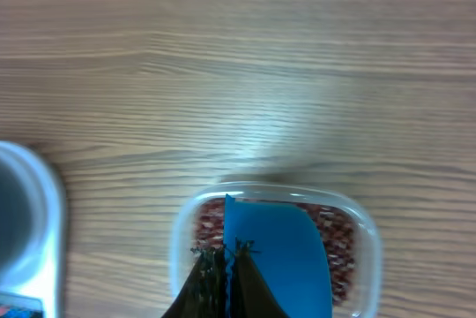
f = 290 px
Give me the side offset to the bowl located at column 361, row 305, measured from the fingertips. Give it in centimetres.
9.7 cm right
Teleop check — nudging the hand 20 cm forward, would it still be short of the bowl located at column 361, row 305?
no
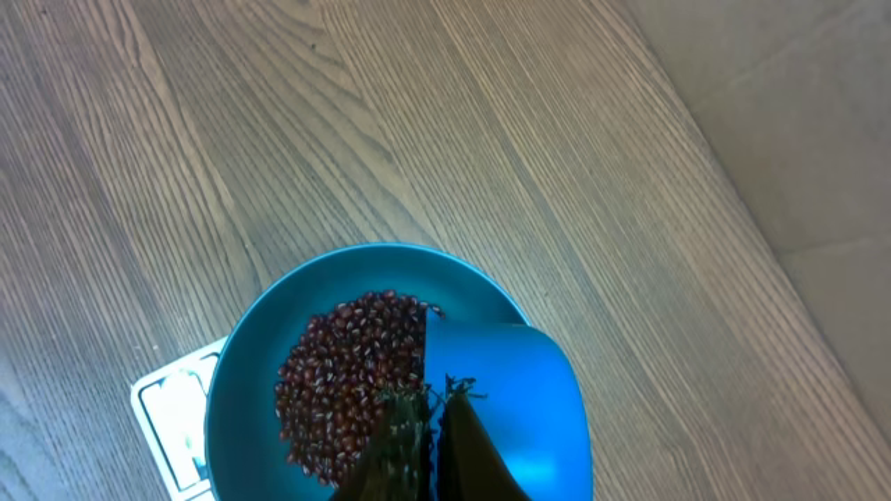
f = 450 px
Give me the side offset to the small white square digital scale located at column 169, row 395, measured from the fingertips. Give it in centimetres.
17.2 cm left
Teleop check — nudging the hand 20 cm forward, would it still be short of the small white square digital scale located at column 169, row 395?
no
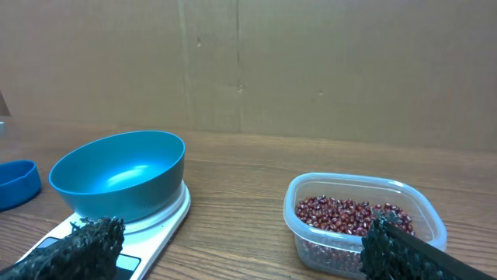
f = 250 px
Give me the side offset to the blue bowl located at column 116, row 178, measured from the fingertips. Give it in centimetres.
20.7 cm left
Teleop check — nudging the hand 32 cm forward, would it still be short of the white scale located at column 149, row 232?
no
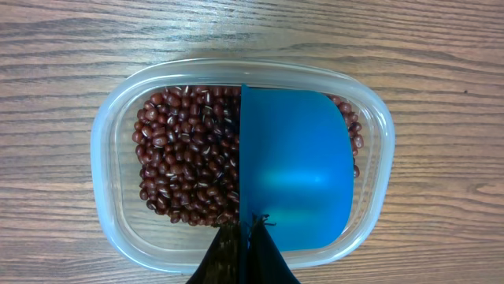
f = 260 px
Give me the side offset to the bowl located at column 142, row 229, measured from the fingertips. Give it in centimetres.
9.2 cm left
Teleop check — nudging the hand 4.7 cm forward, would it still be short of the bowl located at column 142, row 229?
yes
